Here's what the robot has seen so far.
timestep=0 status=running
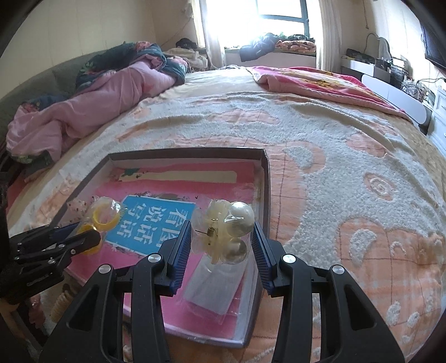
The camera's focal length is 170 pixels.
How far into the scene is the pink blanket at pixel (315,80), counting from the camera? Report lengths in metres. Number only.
0.675
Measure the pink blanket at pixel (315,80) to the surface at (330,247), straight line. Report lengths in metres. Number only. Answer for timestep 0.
0.886
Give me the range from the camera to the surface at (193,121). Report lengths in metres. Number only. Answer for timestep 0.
0.420
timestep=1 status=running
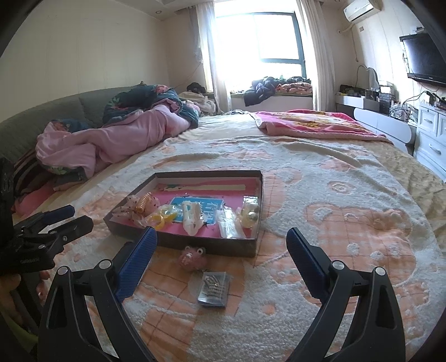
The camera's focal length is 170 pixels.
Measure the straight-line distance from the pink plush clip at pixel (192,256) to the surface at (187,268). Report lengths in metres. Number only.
0.019
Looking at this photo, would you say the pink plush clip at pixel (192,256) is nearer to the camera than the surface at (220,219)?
Yes
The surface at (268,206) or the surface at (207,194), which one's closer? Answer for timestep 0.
surface at (268,206)
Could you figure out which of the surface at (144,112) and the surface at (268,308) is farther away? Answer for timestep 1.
surface at (144,112)
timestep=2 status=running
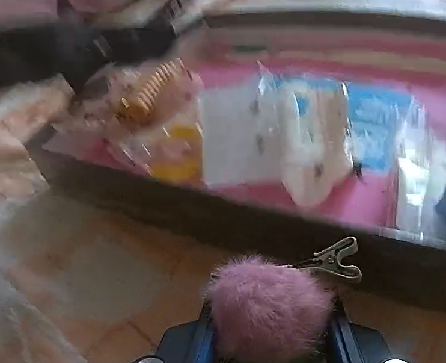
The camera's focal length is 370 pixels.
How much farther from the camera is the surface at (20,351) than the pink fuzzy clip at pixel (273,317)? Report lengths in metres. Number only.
0.048
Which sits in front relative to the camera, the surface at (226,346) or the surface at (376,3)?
surface at (226,346)
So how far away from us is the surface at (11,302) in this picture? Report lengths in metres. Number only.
0.168
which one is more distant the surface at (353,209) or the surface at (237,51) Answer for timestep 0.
surface at (237,51)
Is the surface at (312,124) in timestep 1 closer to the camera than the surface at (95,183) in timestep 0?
No
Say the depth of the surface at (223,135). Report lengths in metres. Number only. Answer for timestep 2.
0.195
